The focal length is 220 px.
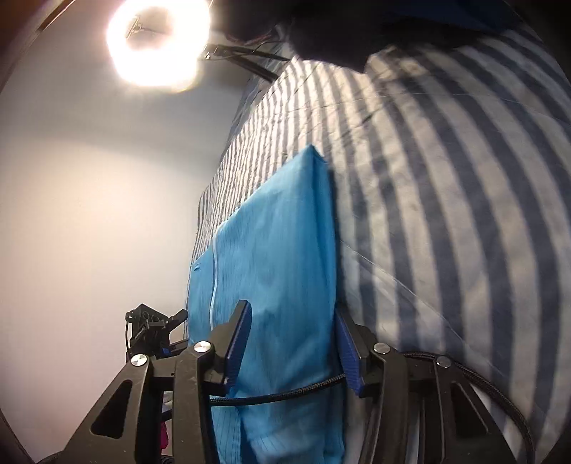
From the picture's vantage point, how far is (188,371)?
6.1cm

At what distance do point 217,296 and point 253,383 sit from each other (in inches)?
4.23

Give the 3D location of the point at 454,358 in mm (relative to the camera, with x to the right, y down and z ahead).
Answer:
(71, 48, 63)

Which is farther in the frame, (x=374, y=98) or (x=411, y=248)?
(x=374, y=98)

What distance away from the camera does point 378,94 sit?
0.136 meters

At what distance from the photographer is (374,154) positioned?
132mm

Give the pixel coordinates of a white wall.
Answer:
(89,214)

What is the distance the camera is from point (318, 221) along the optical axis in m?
0.140

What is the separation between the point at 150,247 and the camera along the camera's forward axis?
0.576 m

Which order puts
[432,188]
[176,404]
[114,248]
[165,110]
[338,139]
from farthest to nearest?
[165,110] → [114,248] → [338,139] → [432,188] → [176,404]

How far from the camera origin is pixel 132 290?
50.9cm

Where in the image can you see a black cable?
[286,395]

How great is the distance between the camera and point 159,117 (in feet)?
2.242

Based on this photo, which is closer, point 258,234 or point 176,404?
point 176,404

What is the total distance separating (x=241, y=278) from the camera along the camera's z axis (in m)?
0.179

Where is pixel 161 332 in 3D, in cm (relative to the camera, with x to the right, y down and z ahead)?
(-22.8, 15.8, 32.9)

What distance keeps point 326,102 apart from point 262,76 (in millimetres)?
344

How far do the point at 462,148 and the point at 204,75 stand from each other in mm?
1331

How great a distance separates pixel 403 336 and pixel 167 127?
0.968m
